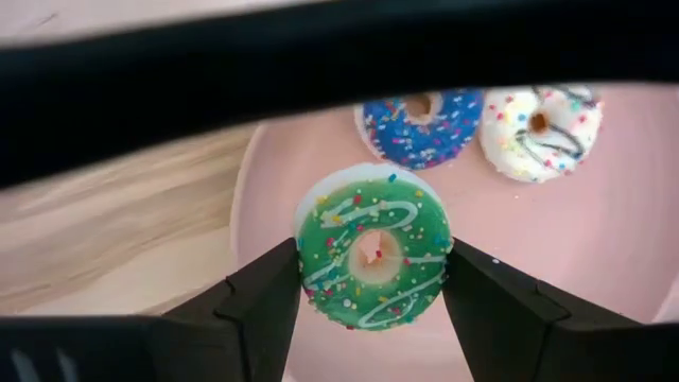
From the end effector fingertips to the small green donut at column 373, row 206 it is 0.022 meters.
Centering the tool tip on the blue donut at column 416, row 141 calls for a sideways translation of 0.022 meters right.
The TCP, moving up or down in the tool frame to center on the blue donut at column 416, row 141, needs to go 0.026 meters up.
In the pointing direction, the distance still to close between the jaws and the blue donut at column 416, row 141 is 0.052 meters.
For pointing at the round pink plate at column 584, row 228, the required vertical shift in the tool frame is down.
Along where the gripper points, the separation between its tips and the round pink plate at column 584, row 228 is 0.067 meters.
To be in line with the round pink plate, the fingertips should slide 0.117 meters right.
